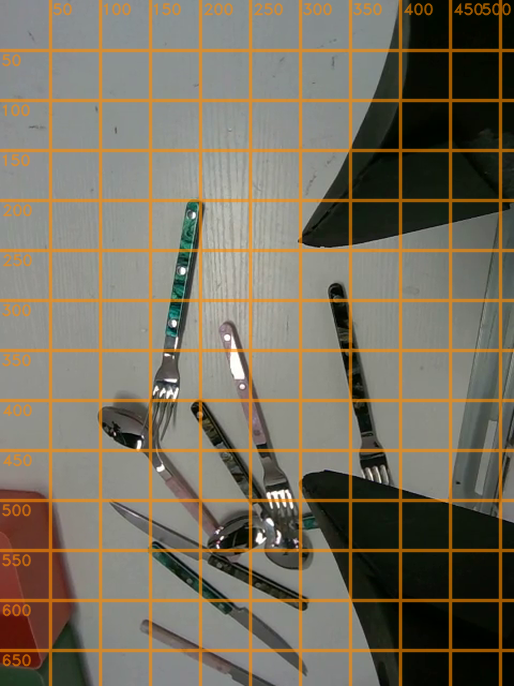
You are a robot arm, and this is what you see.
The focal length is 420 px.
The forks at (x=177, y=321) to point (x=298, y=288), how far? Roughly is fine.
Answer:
About 0.11 meters.
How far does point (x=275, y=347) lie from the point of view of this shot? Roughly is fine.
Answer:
About 0.37 meters.
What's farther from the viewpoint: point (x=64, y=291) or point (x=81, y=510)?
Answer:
Point (x=81, y=510).
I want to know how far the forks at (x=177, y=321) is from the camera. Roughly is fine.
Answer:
About 0.36 meters.
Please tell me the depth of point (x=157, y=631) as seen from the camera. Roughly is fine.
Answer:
About 0.48 meters.
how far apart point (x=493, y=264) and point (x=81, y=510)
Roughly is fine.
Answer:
About 0.46 meters.
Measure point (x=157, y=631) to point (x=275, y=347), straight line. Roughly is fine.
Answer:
About 0.37 meters.
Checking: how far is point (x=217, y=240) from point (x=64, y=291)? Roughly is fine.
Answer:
About 0.15 meters.
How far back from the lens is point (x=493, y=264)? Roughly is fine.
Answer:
About 0.32 meters.
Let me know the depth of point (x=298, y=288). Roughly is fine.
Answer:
About 0.35 meters.
